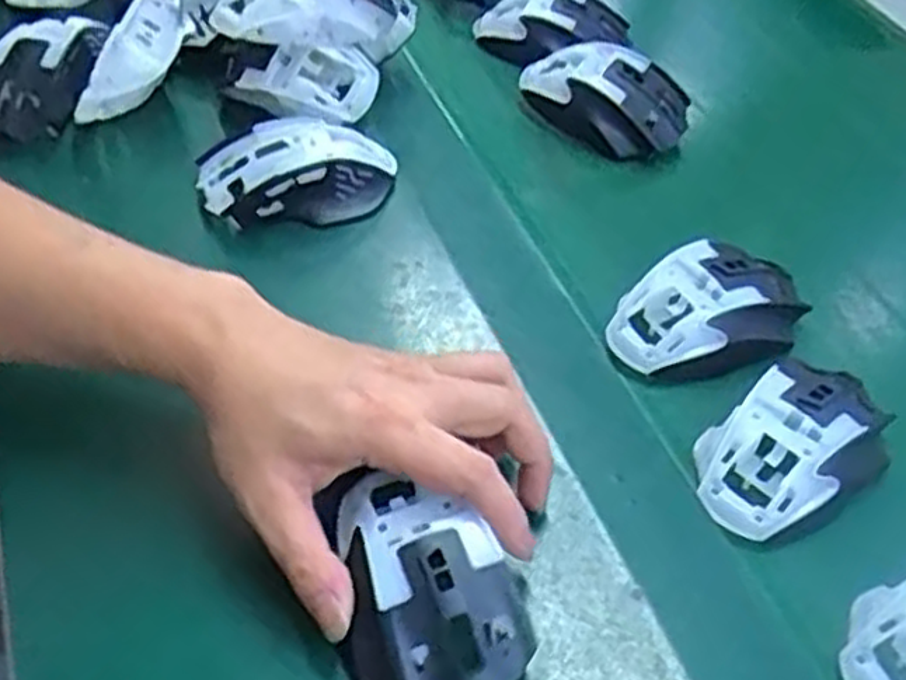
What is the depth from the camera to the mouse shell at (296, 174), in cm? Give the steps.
Opposite edges: (195, 177), (397, 171)
Actual size across the line of sight ≈ 12.1 cm
Apparent size = √((397 − 195)² + (177 − 171)²) = 202 px
Focal length ≈ 950 px
Depth = focal length × actual size / apparent size = 950 × 12.1 / 202 = 56.9 cm
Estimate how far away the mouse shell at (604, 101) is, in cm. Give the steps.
Opposite edges: (530, 63), (677, 147)
Actual size across the line of sight ≈ 11.6 cm
Apparent size = √((677 − 530)² + (147 − 63)²) = 169 px
Depth = focal length × actual size / apparent size = 950 × 11.6 / 169 = 65.2 cm
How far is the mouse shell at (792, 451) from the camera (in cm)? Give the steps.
Opposite edges: (717, 524), (861, 381)
Actual size across the line of sight ≈ 9.7 cm
Apparent size = √((861 − 717)² + (524 − 381)²) = 203 px
Depth = focal length × actual size / apparent size = 950 × 9.7 / 203 = 45.4 cm
